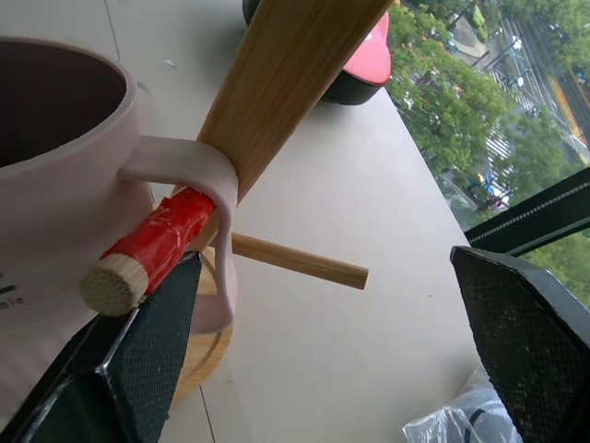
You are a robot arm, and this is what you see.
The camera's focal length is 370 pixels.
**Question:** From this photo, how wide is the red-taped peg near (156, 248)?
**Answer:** about 0.4 inches

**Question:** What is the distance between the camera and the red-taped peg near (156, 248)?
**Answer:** about 2.6 inches

